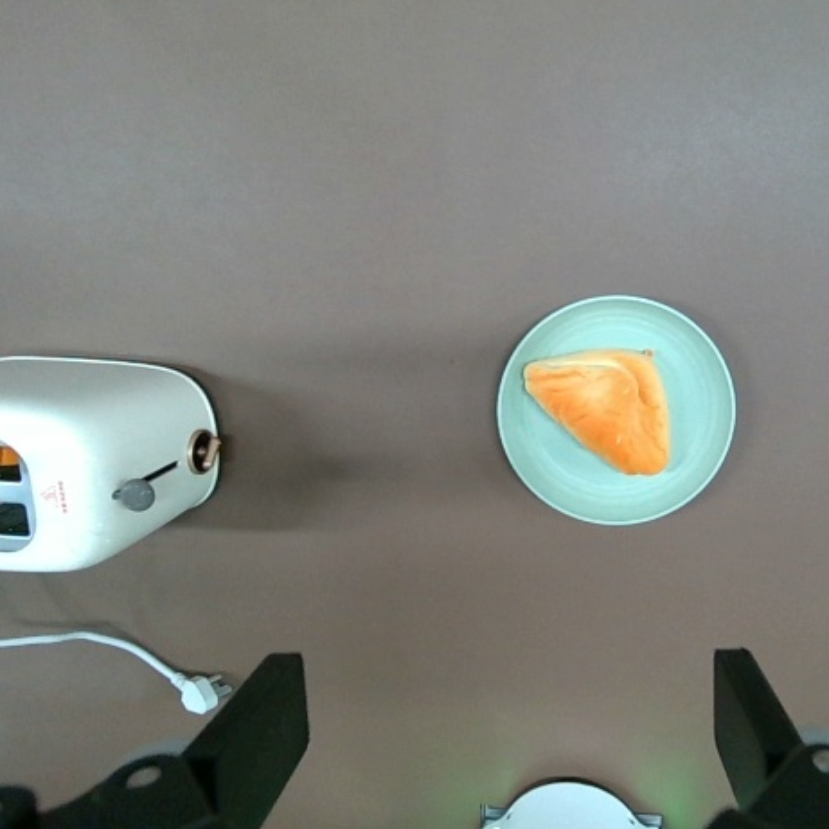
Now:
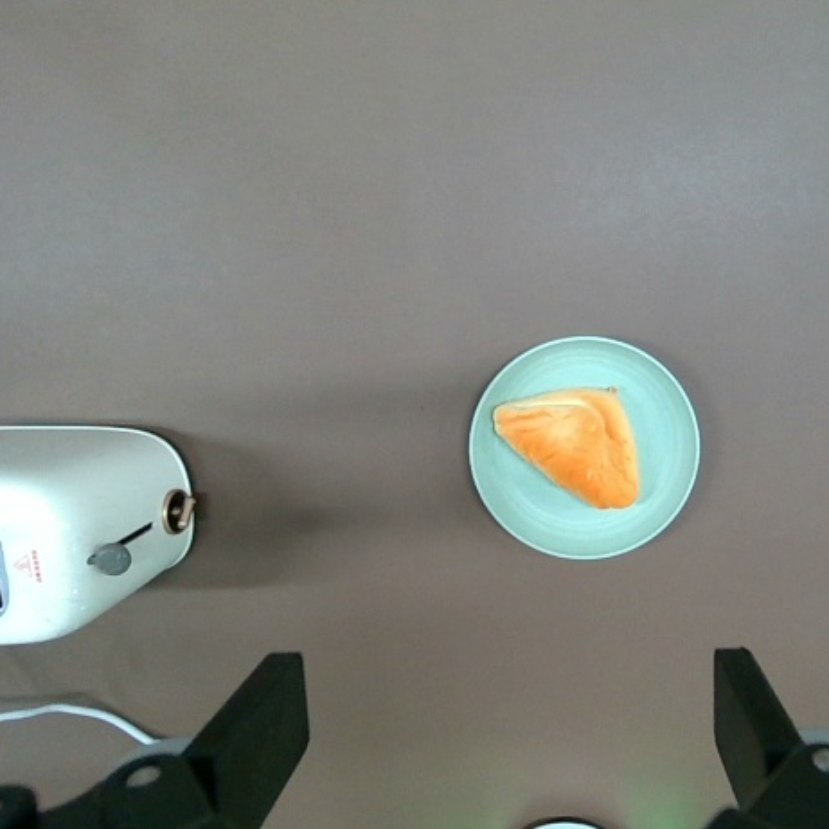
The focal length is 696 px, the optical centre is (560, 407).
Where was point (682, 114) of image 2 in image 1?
[741, 63]
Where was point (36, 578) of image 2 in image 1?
[62, 508]
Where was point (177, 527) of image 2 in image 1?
[201, 467]
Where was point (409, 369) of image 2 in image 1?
[440, 320]
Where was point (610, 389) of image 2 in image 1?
[646, 352]
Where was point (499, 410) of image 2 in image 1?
[530, 368]
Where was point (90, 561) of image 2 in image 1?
[115, 496]
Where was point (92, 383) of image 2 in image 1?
[122, 318]
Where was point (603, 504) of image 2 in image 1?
[631, 470]
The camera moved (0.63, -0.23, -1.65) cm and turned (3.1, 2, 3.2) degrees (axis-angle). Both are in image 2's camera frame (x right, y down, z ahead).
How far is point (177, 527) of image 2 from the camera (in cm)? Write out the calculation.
Match in image 1: (201, 467)
Lens distortion: small
Corrected for the turn = (201, 467) rotated by (-3.1, -2, -3.2) degrees = (172, 528)
Shift in x = 172 - 177 = -5 px, too small to triangulate
Depth ≈ 59.7 cm
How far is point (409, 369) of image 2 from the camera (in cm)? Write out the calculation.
Match in image 1: (440, 320)
Lens distortion: small
Corrected for the turn = (440, 320) rotated by (-3.1, -2, -3.2) degrees = (412, 365)
Shift in y = 365 - 369 = -4 px, too small to triangulate
Depth ≈ 61.6 cm
